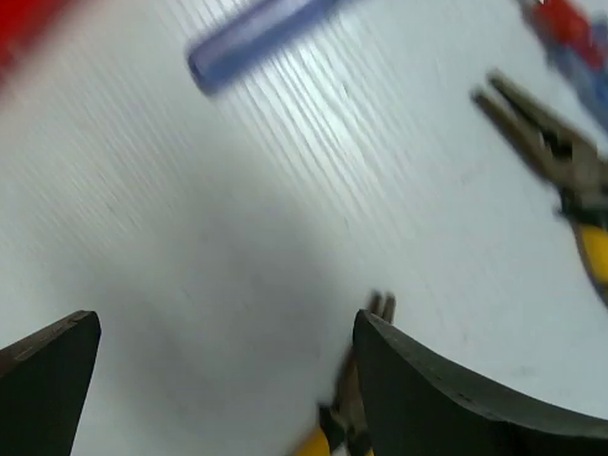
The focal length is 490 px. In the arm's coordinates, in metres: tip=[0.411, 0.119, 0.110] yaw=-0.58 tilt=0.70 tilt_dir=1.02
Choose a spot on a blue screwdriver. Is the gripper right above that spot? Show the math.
Blue screwdriver: pixel (604, 72)
Going straight down, the gripper lands at: (238, 267)
Offset right in the picture ≈ 0.157 m
Offset up in the picture ≈ 0.089 m
Picture right, in the arm's axes = (cos(yaw), sin(yaw)) = (cos(-0.58), sin(-0.58)) = (0.836, -0.548)
Picture up, in the arm's axes = (-sin(yaw), cos(yaw)) = (0.548, 0.836)
Move = offset right * picture right + offset up * picture up = 0.157 * (0.836, -0.548) + 0.089 * (0.548, 0.836) = (0.180, -0.012) m
Target = tip + move = (0.411, 0.119) + (0.180, -0.012) = (0.591, 0.107) m
Length of the move = sqrt(0.180^2 + (-0.012)^2) = 0.180 m
Lined up (within 0.02 m)? 0.180 >= 0.02, so no
